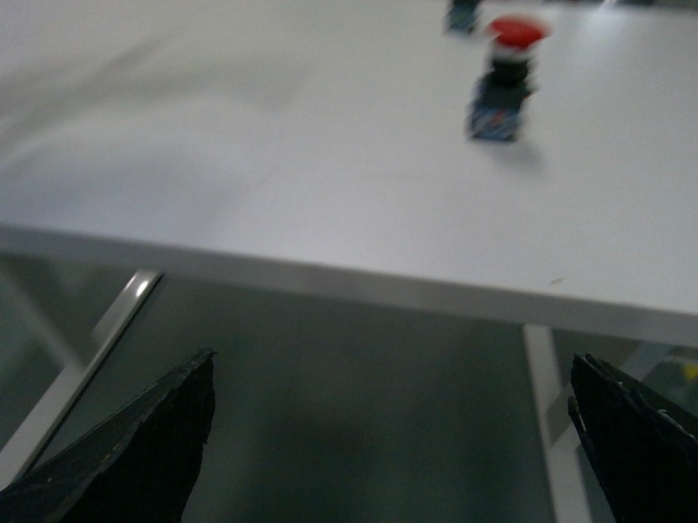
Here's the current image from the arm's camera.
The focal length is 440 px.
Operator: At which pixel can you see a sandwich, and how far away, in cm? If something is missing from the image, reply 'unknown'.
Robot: unknown
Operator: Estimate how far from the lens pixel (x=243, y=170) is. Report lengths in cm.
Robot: Somewhere near 30.3 centimeters.
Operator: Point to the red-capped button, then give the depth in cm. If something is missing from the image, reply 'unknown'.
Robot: (x=504, y=81), 30.3 centimeters
